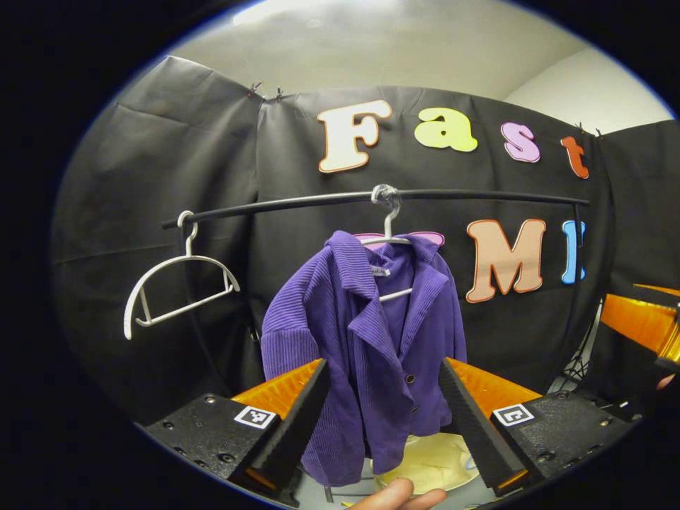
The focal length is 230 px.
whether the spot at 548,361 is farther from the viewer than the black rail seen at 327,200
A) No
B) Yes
B)
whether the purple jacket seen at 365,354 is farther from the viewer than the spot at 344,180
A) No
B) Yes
A)
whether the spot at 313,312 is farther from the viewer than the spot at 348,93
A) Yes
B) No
B)
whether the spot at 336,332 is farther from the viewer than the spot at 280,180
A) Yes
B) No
B)
